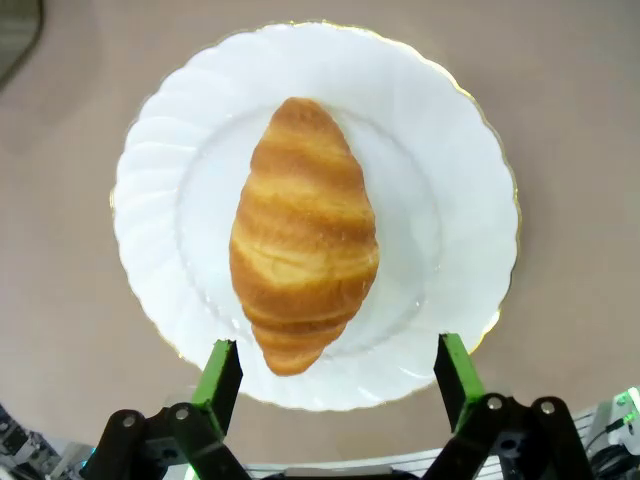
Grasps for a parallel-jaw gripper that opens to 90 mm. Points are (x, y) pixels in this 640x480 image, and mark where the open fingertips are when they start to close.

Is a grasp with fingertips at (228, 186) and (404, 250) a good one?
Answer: Yes

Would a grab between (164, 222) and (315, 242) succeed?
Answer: No

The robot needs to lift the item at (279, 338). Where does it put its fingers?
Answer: [[222, 250], [402, 256]]

